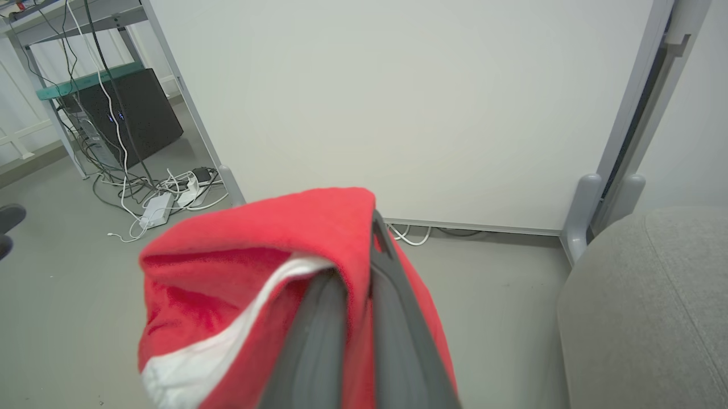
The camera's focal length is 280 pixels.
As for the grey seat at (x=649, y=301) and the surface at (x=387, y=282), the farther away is the grey seat at (x=649, y=301).
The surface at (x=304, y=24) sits 54.5 cm from the camera.
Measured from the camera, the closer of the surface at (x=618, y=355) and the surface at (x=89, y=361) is the surface at (x=618, y=355).
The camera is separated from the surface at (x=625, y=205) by 57.6 cm.
